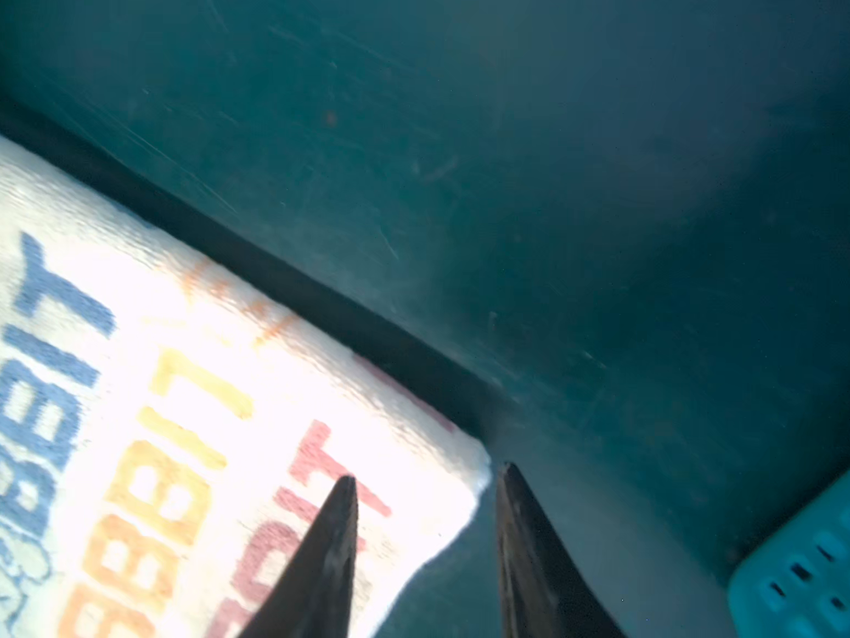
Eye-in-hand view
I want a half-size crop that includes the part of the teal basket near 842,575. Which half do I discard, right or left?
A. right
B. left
B
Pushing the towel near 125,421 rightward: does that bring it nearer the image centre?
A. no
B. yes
B
